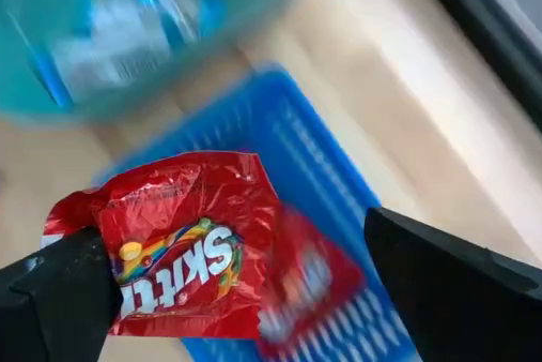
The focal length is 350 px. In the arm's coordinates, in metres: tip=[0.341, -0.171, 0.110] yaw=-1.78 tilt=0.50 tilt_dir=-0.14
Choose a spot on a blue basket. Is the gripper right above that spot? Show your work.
Blue basket: pixel (355, 190)
Spot straight below the gripper: (260, 227)
Error right in the picture ≈ 0.051 m
Error up in the picture ≈ 0.017 m
Picture right, in the arm's axes = (cos(yaw), sin(yaw)) = (cos(-1.78), sin(-1.78)) = (-0.208, -0.978)
Picture up, in the arm's axes = (-sin(yaw), cos(yaw)) = (0.978, -0.208)
Move = error right * picture right + error up * picture up = 0.051 * (-0.208, -0.978) + 0.017 * (0.978, -0.208) = (0.006, -0.053) m
New position = tip + move = (0.341, -0.171) + (0.006, -0.053) = (0.347, -0.224) m
Distance to move = sqrt(0.006^2 + (-0.053)^2) = 0.053 m
Lined up (within 0.02 m)? 0.053 >= 0.02, so no
